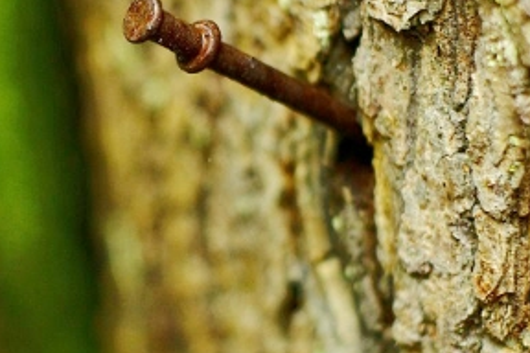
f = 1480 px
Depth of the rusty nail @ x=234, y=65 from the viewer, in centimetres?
20.7
